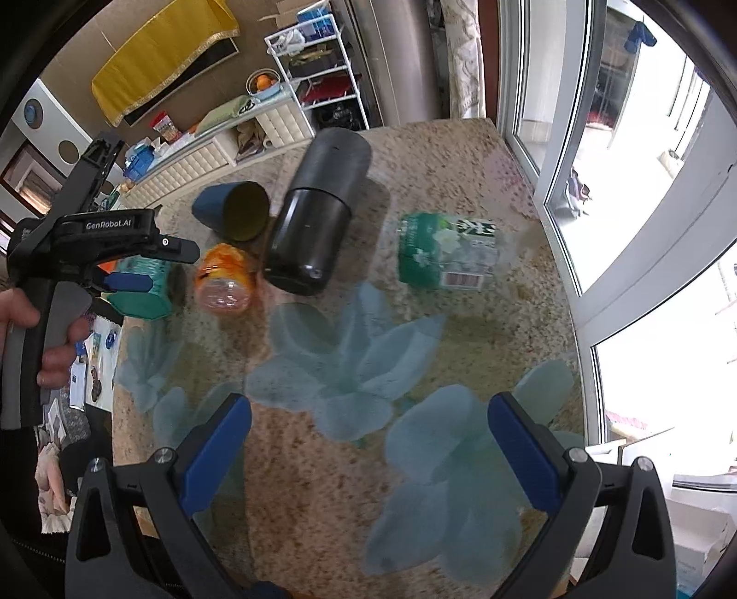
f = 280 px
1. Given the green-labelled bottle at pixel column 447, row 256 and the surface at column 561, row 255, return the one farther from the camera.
surface at column 561, row 255
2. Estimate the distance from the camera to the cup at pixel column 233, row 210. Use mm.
294
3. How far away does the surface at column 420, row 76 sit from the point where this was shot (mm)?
997
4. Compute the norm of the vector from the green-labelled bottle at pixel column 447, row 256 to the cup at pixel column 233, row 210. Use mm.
253
